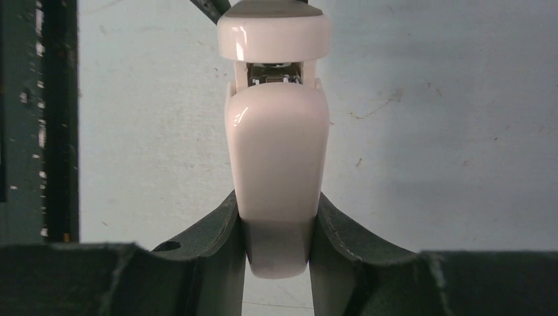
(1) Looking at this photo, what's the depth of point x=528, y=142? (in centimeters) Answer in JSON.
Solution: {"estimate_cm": 20.0}
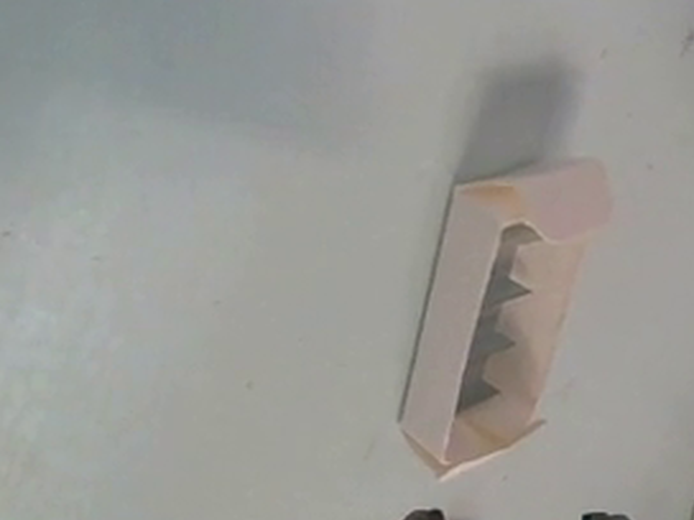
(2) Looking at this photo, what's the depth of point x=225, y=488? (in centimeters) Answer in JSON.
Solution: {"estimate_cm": 18.8}
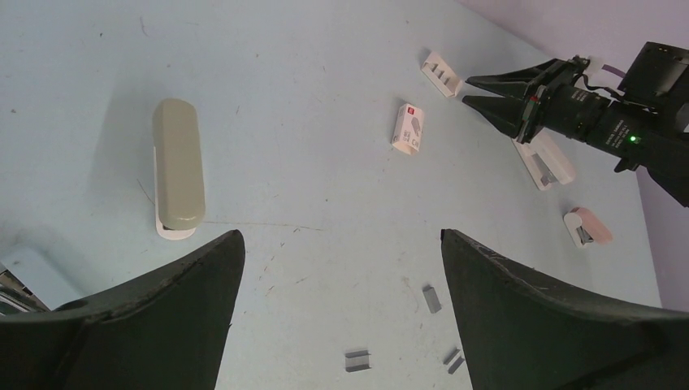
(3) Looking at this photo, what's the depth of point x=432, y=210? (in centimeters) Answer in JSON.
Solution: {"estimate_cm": 42.7}
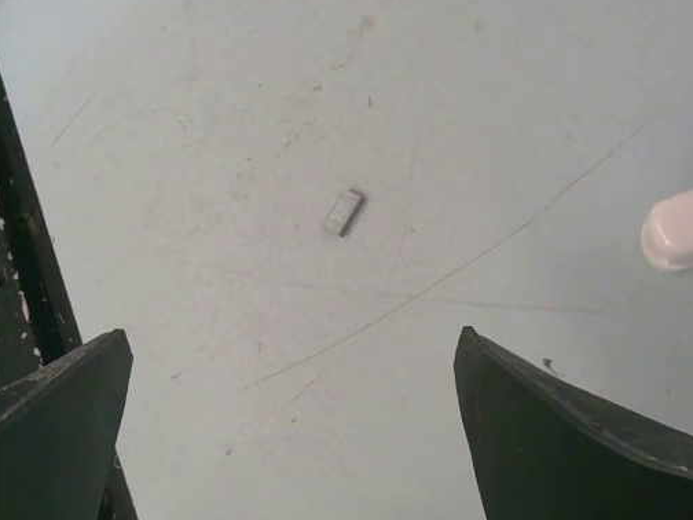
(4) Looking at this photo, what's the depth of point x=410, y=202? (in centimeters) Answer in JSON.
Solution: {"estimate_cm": 34.7}
